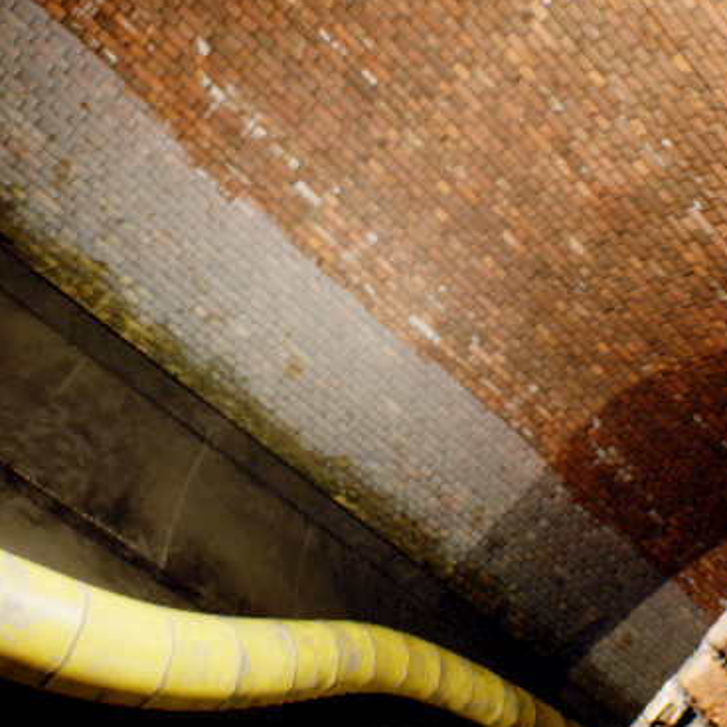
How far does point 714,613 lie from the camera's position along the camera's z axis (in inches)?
301

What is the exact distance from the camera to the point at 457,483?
255 inches

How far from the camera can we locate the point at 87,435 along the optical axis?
485 cm

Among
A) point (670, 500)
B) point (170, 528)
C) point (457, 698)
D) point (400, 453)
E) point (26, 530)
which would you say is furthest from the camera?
point (670, 500)

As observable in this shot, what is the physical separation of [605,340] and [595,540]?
2318mm

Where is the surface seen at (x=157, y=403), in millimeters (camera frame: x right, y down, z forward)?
(-1789, 324, 5486)

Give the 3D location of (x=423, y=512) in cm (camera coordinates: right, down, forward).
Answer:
(59, 144, 653)

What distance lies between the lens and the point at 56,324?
515 centimetres

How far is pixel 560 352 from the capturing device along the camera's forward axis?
19.9 feet

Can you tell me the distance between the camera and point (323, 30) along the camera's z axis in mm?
4559

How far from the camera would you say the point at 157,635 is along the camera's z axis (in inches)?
120

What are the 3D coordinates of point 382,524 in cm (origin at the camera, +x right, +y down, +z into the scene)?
(18, 155, 649)

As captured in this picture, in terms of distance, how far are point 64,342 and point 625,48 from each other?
15.3 feet

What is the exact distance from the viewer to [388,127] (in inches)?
195

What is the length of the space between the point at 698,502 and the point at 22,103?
743 centimetres

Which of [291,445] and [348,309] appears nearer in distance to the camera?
[348,309]

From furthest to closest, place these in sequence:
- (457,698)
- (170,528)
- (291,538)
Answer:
(291,538), (457,698), (170,528)

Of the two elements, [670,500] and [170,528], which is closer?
[170,528]

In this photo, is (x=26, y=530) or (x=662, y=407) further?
(x=662, y=407)

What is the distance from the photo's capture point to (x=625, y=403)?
635 centimetres

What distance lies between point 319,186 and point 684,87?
2751 mm

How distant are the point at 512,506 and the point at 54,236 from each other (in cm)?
502

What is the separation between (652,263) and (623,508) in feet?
9.34
